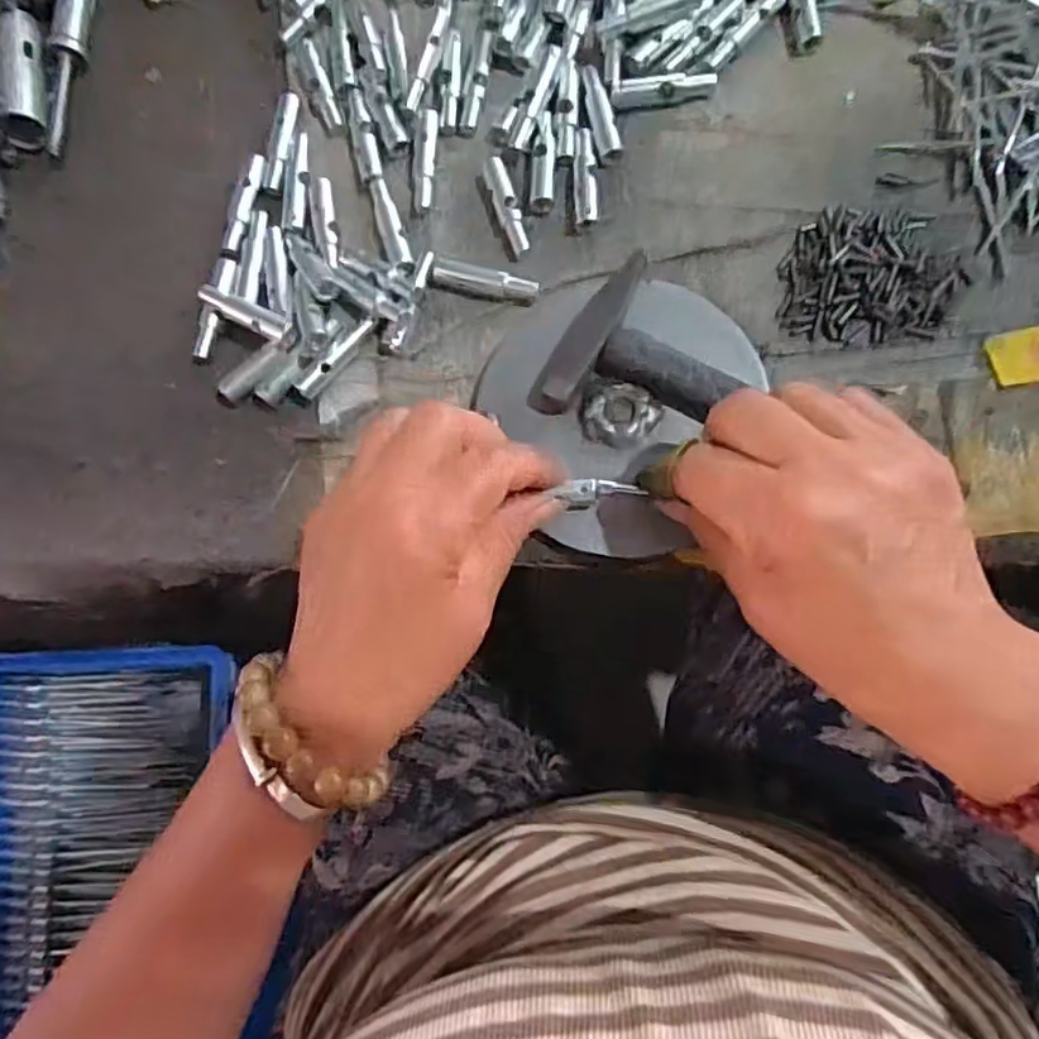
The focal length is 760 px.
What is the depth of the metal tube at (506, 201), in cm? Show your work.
Endpoints: (488, 159), (523, 254)
Physical size ≈ 4.9 cm
Apparent size = √((523 - 488)² + (254 - 159)²) = 101 px
Distance from the camera = focal length × physical size / apparent size = 760 × 4.9 / 101 = 36.9 cm
